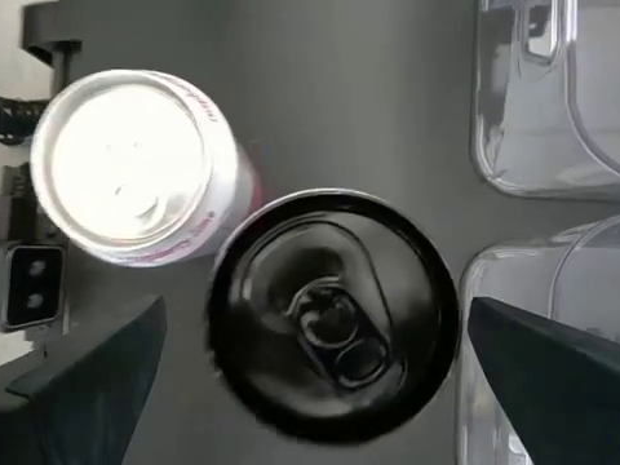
When handing tools across in bottom-to-top image order, which of the pink can at (127,164) or the dark-topped soda can at (331,317) passes over first?
A: the dark-topped soda can B: the pink can
Answer:
A
If the robot finishes with the dark-topped soda can at (331,317) and moves on to the pink can at (127,164), is its sideways motion in the image to the left or right?
A: left B: right
Answer:
A
Taking the top-left corner as the origin, which would have the minimum y pixel coordinate, the dark-topped soda can at (331,317) or the pink can at (127,164)?
A: the dark-topped soda can B: the pink can
Answer:
B
If I tell someone standing where the camera is to look right of the dark-topped soda can at (331,317) to find the pink can at (127,164), is that correct advice?
A: yes B: no
Answer:
B
